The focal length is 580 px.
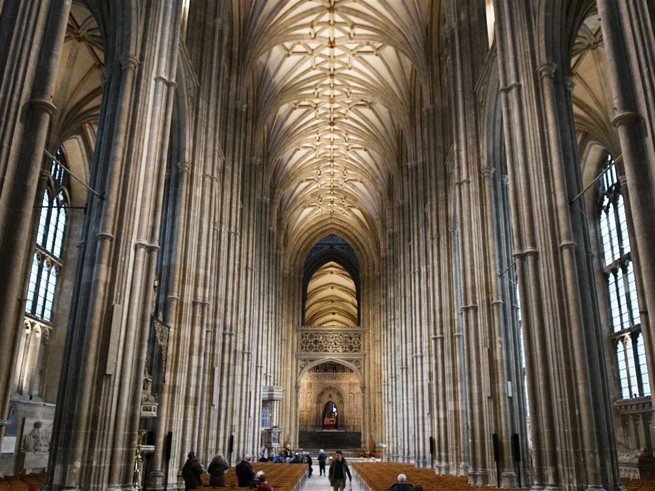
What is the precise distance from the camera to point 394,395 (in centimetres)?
3856

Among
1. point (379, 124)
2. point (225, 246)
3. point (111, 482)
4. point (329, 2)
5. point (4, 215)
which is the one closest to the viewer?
point (4, 215)

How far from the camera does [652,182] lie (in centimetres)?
776

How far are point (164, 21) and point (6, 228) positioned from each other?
8.40 m

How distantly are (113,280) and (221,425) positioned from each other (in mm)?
12124

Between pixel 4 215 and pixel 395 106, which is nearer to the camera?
pixel 4 215

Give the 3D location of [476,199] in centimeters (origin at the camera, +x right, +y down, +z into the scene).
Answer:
(480, -147, 1855)

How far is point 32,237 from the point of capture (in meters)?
18.4

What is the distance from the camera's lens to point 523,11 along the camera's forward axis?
1377cm

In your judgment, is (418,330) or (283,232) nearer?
(418,330)

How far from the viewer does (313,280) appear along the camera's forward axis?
65.8 metres

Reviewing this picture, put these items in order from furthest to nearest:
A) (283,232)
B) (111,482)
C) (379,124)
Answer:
(283,232)
(379,124)
(111,482)

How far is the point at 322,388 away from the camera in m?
60.7

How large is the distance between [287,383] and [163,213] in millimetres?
31911

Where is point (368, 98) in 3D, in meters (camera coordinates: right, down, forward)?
(2.54, -9.04, 35.62)

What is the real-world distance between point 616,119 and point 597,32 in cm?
1311

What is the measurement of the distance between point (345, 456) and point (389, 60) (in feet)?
105

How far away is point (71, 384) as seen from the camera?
10.7 m

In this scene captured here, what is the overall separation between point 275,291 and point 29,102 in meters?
35.9

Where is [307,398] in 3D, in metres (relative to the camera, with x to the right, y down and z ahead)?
(-2.05, 15.88, 60.26)

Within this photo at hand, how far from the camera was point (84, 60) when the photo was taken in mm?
20380

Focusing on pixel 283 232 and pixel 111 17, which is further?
pixel 283 232

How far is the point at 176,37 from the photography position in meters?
14.6
